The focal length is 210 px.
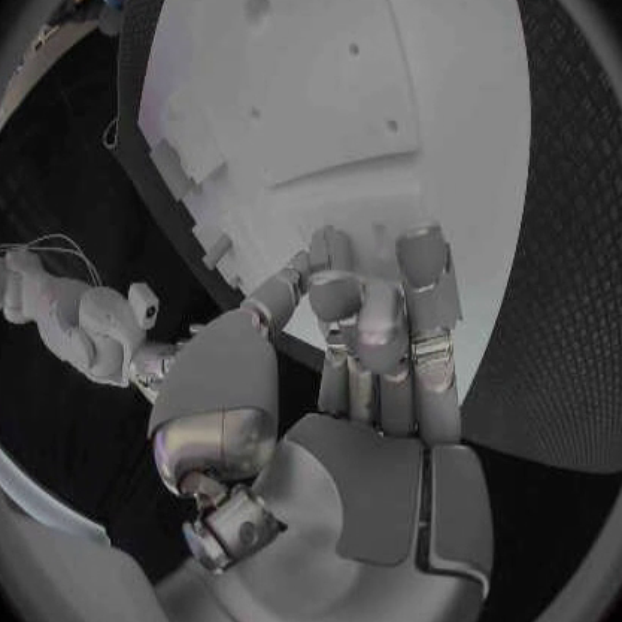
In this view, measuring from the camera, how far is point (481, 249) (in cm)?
8.8

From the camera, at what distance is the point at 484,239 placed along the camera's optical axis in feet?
0.27

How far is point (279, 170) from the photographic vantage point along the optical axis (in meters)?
0.12

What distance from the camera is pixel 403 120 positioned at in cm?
6.6

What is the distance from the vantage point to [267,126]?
0.10 meters

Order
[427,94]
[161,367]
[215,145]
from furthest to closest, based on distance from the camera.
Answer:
[161,367] → [215,145] → [427,94]

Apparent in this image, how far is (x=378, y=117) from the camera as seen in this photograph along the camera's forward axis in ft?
0.23

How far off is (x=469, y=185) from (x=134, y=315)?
1.302 ft

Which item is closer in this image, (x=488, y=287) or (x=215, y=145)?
(x=488, y=287)

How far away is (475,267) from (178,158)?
275 millimetres

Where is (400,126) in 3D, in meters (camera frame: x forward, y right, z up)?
(0.068, 0.038, 0.062)

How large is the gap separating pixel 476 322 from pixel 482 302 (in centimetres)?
1.9

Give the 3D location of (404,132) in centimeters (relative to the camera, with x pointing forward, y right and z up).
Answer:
(6.8, 4.0, 6.1)

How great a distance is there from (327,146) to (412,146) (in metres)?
0.04

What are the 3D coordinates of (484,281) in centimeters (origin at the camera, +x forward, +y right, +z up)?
(9.8, 10.6, 1.4)

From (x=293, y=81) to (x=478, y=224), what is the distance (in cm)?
11.1

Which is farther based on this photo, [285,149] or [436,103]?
[285,149]

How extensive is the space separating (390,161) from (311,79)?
51 mm

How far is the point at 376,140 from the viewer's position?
7.8 cm

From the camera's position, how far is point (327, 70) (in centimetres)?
6.6

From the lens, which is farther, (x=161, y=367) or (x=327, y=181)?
(x=161, y=367)

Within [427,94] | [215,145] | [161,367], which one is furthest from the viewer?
[161,367]

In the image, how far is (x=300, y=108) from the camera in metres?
0.09
